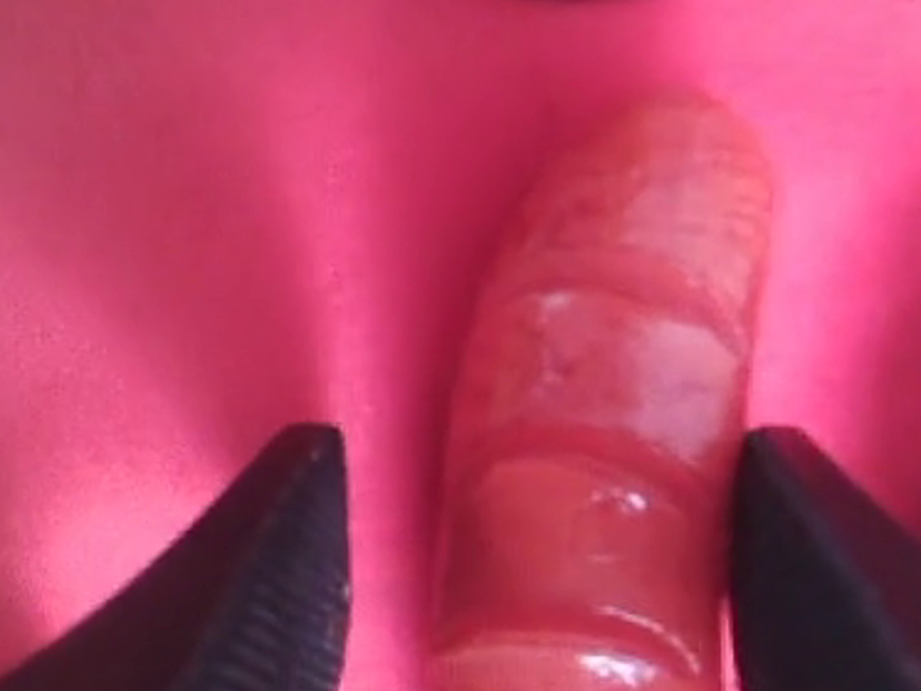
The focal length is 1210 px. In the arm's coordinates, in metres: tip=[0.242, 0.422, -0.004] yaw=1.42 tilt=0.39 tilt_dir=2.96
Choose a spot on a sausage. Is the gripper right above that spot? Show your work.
Sausage: at (603, 373)
Spot straight below the gripper: (530, 499)
Error right in the picture ≈ 0.006 m
Error up in the picture ≈ 0.013 m
Picture right, in the arm's axes = (cos(yaw), sin(yaw)) = (cos(1.42), sin(1.42)) = (0.150, 0.989)
Picture up, in the arm's axes = (-sin(yaw), cos(yaw)) = (-0.989, 0.150)
Move = error right * picture right + error up * picture up = 0.006 * (0.150, 0.989) + 0.013 * (-0.989, 0.150) = (-0.012, 0.008) m
New position = tip + move = (0.242, 0.422) + (-0.012, 0.008) = (0.230, 0.430) m
Distance to move = sqrt((-0.012)^2 + 0.008^2) = 0.014 m
Lined up (within 0.02 m)? 0.014 < 0.02, so yes
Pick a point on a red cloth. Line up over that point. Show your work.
Red cloth: at (149, 188)
Spot straight below the gripper: (530, 499)
Error right in the picture ≈ -0.041 m
Error up in the picture ≈ 0.030 m
Picture right, in the arm's axes = (cos(yaw), sin(yaw)) = (cos(1.42), sin(1.42)) = (0.150, 0.989)
Picture up, in the arm's axes = (-sin(yaw), cos(yaw)) = (-0.989, 0.150)
Move = error right * picture right + error up * picture up = -0.041 * (0.150, 0.989) + 0.030 * (-0.989, 0.150) = (-0.036, -0.036) m
New position = tip + move = (0.242, 0.422) + (-0.036, -0.036) = (0.206, 0.386) m
Distance to move = sqrt((-0.036)^2 + (-0.036)^2) = 0.051 m
Lined up to begin with (within 0.02 m)? 0.051 >= 0.02, so no
